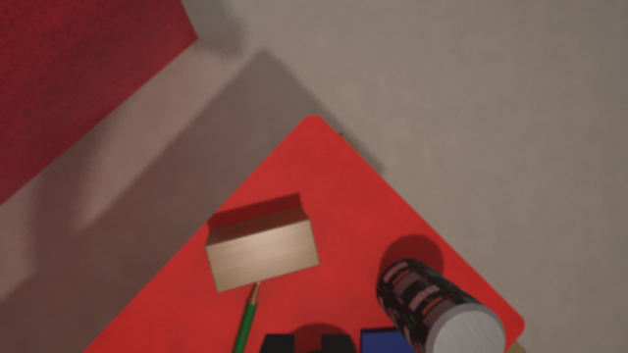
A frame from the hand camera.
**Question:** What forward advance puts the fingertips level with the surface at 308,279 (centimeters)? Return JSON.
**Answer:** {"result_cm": 26.9}

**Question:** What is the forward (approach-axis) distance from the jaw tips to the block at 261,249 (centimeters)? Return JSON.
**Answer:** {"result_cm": 20.1}

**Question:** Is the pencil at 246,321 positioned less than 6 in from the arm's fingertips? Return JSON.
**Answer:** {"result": false}

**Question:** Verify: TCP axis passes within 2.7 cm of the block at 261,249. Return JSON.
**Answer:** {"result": false}

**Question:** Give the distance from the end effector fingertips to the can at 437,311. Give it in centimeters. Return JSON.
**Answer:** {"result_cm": 20.7}

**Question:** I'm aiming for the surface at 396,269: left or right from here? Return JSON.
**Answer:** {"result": "right"}

